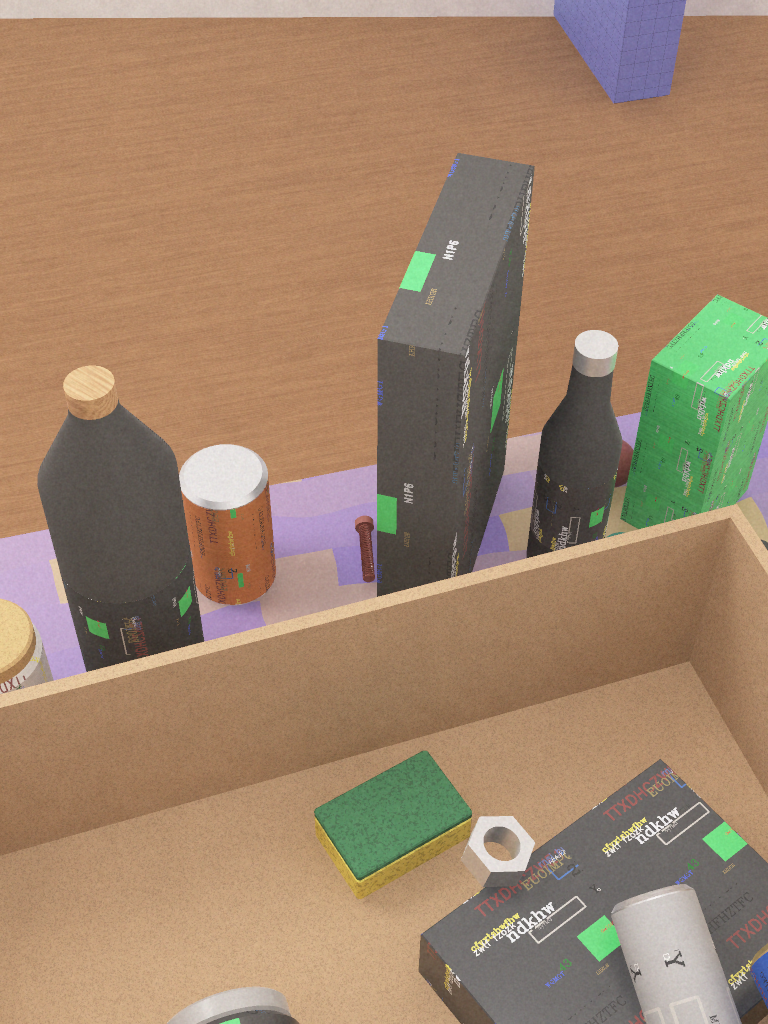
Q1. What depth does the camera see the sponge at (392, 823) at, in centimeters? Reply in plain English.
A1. Close to 95.4 cm.

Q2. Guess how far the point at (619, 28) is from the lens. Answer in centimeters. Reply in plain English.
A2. 278.1 cm from the camera.

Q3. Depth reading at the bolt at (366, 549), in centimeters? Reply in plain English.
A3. I'd say 114.4 cm.

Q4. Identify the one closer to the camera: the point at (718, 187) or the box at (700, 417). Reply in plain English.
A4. The box at (700, 417) is in front.

